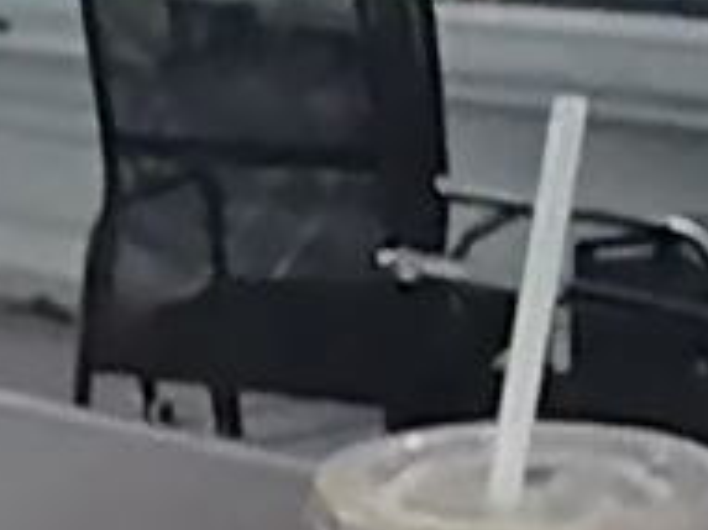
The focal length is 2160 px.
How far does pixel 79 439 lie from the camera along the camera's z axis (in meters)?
0.993

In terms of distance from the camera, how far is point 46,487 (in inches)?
39.81

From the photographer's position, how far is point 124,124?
2622 millimetres

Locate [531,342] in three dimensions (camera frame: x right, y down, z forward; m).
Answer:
(0.040, 0.017, 0.483)

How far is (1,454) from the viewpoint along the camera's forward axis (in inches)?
40.10

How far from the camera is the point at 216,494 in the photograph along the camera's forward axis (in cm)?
94.9

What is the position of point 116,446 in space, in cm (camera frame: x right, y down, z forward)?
(-10.7, 8.2, 98.1)

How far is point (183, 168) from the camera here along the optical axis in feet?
8.954

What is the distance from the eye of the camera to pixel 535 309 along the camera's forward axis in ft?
1.556

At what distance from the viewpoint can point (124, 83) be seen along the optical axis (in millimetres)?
2598

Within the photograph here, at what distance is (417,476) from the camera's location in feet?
1.681

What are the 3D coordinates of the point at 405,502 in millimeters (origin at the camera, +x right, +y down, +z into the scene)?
(12, 54, 488)
